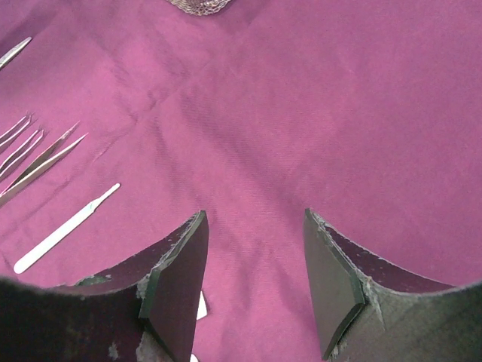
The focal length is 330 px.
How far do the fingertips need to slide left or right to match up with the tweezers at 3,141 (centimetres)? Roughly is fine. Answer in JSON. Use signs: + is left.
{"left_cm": 26}
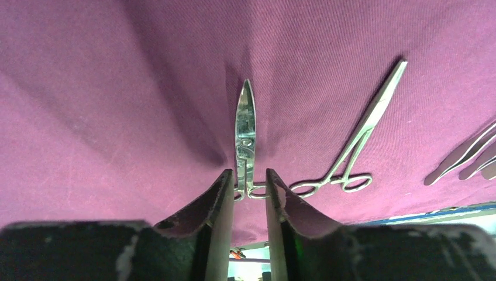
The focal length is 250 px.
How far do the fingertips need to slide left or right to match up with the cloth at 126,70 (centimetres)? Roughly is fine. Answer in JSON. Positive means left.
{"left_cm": 4}
